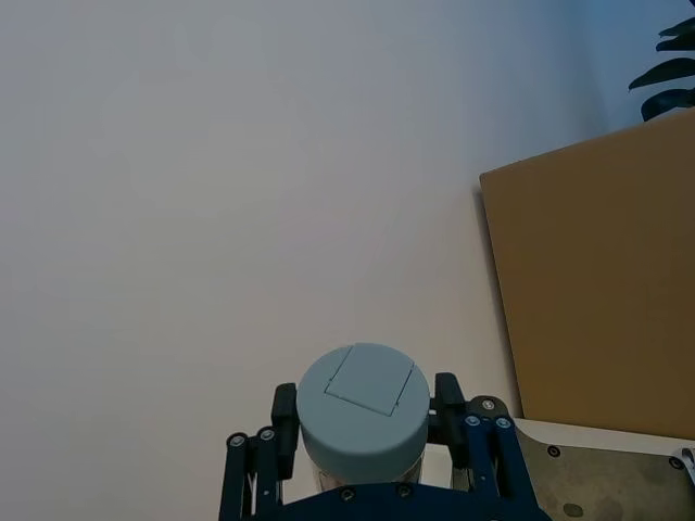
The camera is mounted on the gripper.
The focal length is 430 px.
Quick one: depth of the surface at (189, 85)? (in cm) 48.4 centimetres
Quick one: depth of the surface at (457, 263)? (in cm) 82.9 centimetres
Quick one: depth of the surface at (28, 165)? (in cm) 36.8 centimetres
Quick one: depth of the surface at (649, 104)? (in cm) 180.2 centimetres
